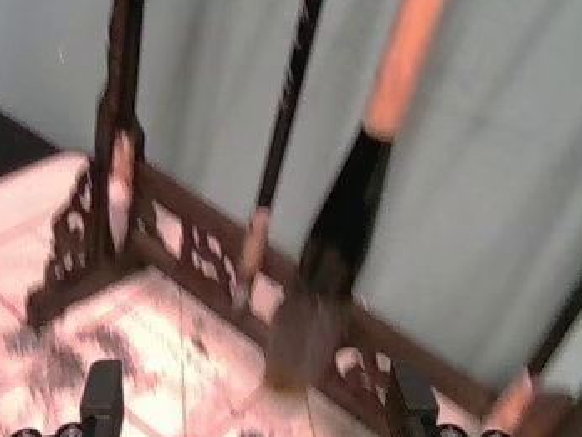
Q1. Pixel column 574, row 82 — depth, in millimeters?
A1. Approximately 315 millimeters.

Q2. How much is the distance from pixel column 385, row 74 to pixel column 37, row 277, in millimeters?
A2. Approximately 284 millimeters.

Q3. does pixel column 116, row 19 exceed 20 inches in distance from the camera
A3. No.

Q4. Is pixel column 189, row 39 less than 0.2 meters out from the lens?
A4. No.

